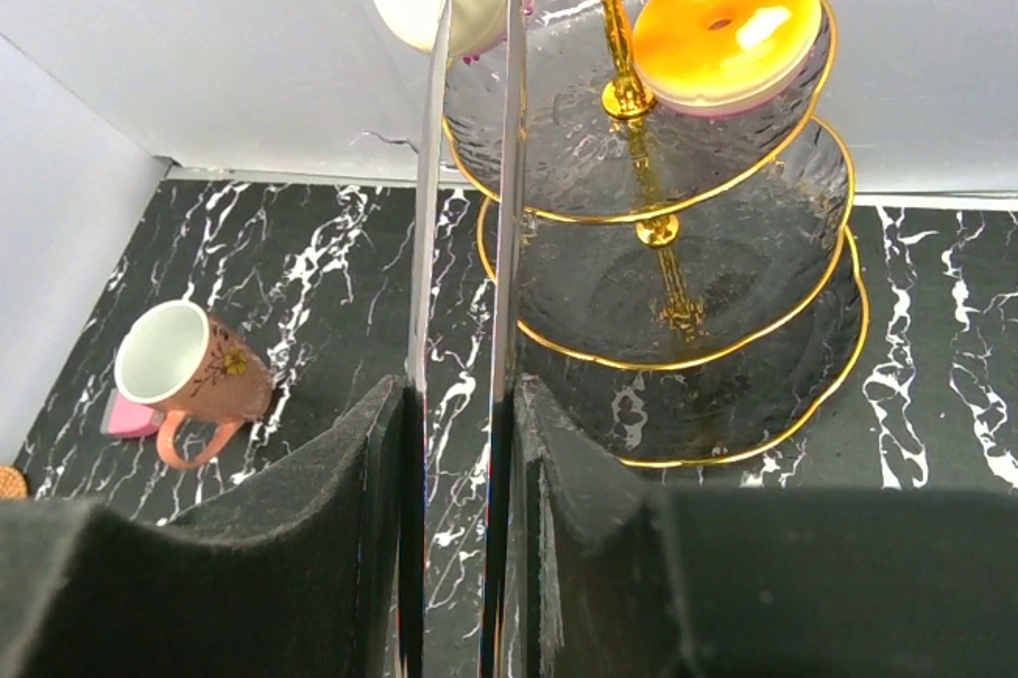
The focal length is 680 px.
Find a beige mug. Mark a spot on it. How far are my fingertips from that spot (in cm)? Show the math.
Where the fingertips would meet: at (458, 391), depth ≈ 14.9 cm
Beige mug: at (192, 373), depth ≈ 46.9 cm
Forward = object depth - fingertip depth = 46.9 - 14.9 = 32.0 cm
Right of the fingertips ≈ -20.2 cm
Down from the fingertips ≈ 2.6 cm
Distance = √(forward² + right² + down²) = √(32.0² + (-20.2)² + 2.6²) = 37.9 cm
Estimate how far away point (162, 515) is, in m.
0.552
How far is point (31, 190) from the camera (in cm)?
67.1
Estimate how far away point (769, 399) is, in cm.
42.9
